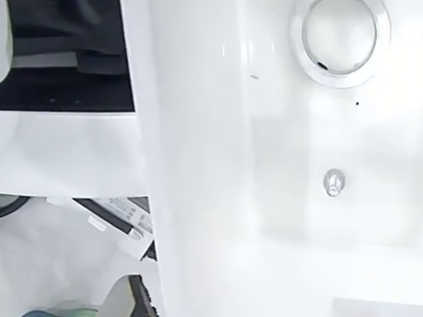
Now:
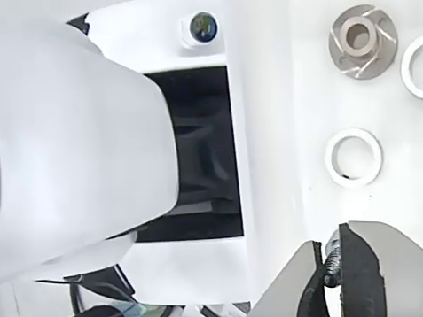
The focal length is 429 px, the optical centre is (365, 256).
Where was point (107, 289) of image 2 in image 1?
out of view
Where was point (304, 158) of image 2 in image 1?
[251, 19]
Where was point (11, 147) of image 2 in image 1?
out of view
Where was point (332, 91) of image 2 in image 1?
out of view
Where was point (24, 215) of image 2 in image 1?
out of view
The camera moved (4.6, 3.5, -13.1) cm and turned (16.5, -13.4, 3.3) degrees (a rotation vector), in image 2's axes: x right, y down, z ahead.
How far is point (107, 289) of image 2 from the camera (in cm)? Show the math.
In image 1: out of view, so can't triangulate
Estimated depth ≈ 91.0 cm
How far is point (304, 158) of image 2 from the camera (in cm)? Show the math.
In image 1: (251, 19)
Lens distortion: too large to triangulate
Estimated depth ≈ 37.9 cm
